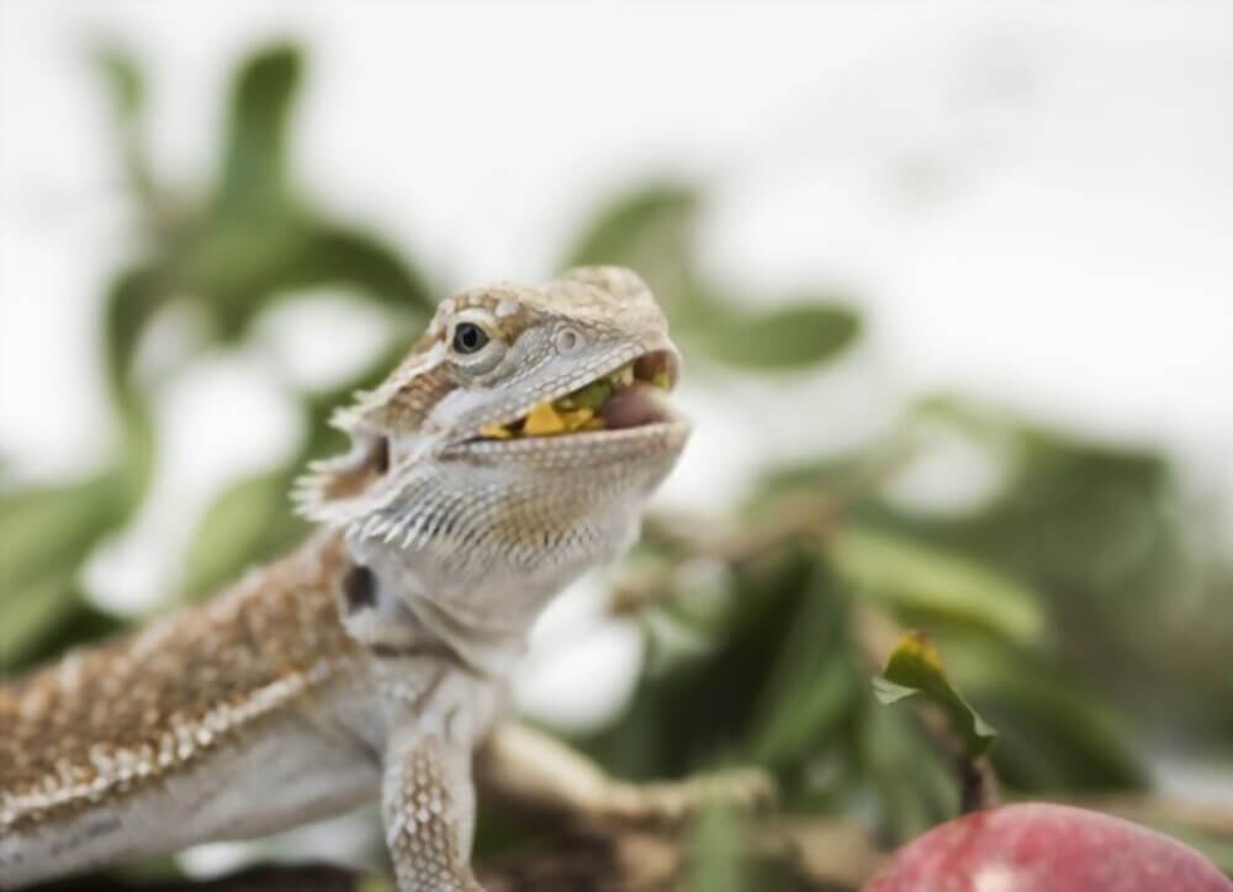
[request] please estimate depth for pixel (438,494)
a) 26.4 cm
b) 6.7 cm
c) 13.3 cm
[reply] a) 26.4 cm
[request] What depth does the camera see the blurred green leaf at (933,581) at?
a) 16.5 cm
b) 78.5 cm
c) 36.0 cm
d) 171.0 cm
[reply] c) 36.0 cm
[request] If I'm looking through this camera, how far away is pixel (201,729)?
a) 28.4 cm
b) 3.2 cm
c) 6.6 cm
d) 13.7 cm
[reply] a) 28.4 cm
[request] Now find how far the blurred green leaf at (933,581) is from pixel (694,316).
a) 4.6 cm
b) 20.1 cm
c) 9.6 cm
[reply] c) 9.6 cm
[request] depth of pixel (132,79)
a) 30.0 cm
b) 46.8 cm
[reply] b) 46.8 cm
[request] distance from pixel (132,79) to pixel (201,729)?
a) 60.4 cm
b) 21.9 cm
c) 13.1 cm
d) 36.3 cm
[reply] b) 21.9 cm
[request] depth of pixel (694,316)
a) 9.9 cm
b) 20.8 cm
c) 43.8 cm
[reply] c) 43.8 cm
